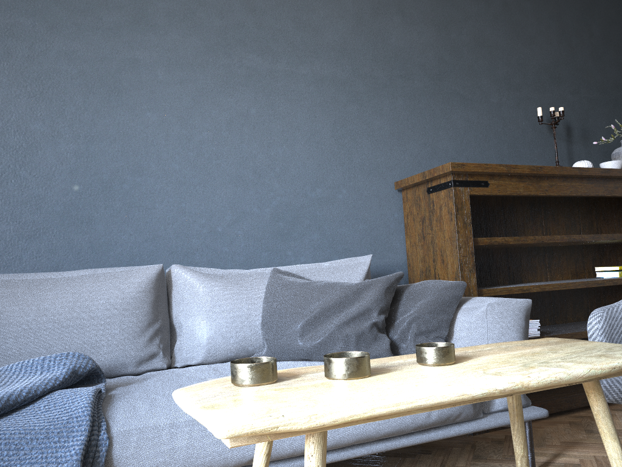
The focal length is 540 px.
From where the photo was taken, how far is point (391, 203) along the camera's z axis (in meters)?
2.74

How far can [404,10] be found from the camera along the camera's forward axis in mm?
2879

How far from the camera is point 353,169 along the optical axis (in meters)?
2.67

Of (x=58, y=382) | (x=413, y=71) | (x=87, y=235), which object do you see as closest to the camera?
(x=58, y=382)

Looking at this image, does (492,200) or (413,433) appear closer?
(413,433)

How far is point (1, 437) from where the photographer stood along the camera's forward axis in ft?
3.90

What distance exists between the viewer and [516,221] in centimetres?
299

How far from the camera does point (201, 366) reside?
1.90 meters

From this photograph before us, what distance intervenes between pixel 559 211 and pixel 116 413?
2691 millimetres

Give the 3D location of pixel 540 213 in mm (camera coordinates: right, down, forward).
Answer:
(1307, -162, 3069)

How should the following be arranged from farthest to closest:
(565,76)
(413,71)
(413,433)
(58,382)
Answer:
(565,76)
(413,71)
(413,433)
(58,382)

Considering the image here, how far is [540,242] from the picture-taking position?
2.58m

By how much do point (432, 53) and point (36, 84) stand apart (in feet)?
6.44

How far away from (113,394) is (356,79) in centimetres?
191

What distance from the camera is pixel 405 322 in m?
1.86

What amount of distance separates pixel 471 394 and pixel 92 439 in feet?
3.07

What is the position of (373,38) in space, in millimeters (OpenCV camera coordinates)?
(325, -1052, 2786)

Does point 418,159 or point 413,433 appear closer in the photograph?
point 413,433

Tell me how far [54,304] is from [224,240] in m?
0.80

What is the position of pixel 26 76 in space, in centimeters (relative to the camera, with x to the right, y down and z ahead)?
(-112, -65, 212)

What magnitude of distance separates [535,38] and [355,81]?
1311 millimetres

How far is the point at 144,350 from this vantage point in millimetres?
1857
